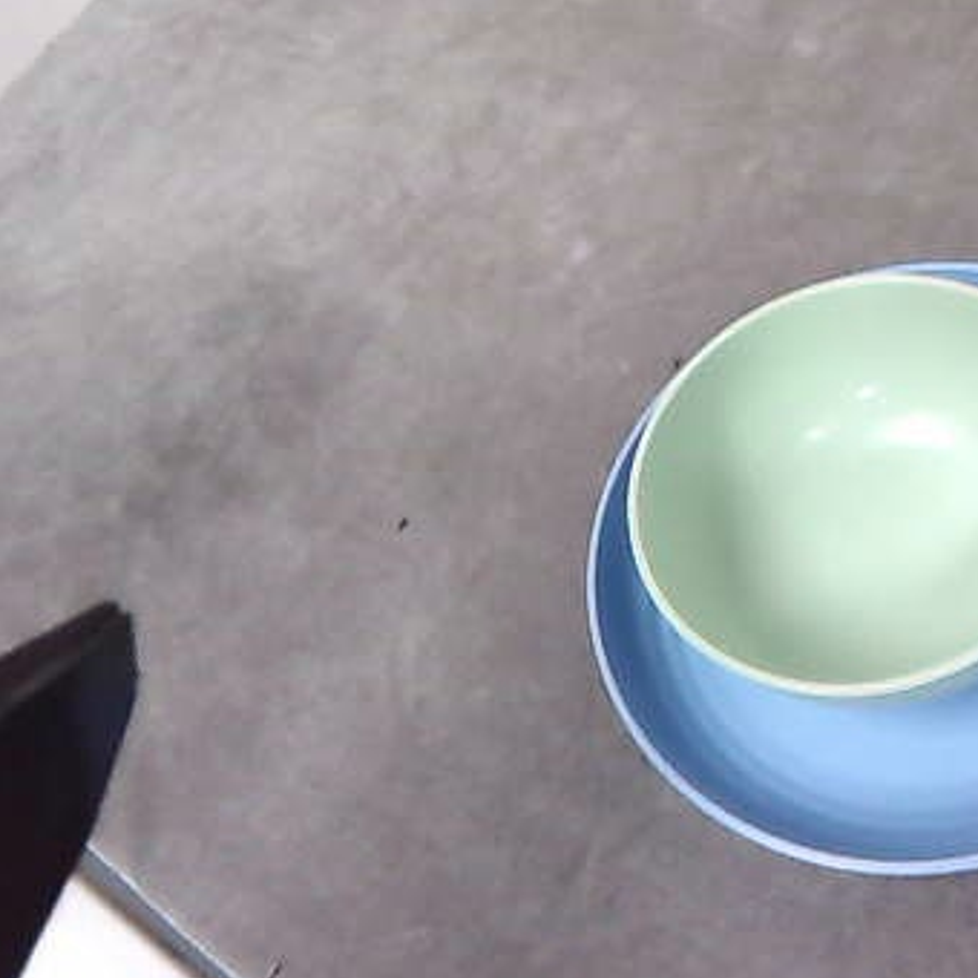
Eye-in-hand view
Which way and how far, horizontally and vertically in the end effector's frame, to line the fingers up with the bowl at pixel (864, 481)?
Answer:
right: 8.3 cm, then down: 12.8 cm
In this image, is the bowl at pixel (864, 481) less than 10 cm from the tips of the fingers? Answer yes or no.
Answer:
no
